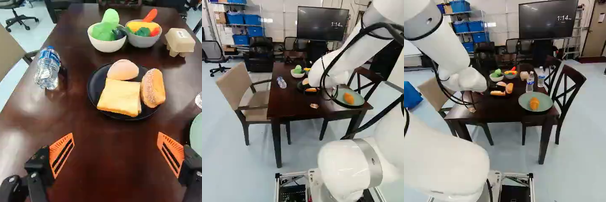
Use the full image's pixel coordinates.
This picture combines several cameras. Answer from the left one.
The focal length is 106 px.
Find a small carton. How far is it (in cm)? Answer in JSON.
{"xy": [179, 40], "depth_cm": 42.8}
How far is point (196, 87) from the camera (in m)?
0.385
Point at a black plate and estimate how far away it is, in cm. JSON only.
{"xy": [94, 85], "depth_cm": 35.7}
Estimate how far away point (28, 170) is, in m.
0.100
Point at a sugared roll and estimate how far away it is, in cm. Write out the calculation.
Pixel: (153, 87)
Edge pixels: (140, 90), (164, 86)
Apparent size = √((164 − 140)² + (90 − 86)²) = 24 px
Actual size ≈ 7.1 cm
Depth = focal length × actual size ÷ apparent size = 106 × 7.1 ÷ 24 = 31.4 cm
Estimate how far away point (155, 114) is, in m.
0.320
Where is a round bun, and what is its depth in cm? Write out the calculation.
Pixel: (123, 70)
Edge pixels: (109, 68), (138, 71)
Apparent size = √((138 − 109)² + (71 − 68)²) = 29 px
Actual size ≈ 10.1 cm
Depth = focal length × actual size ÷ apparent size = 106 × 10.1 ÷ 29 = 36.9 cm
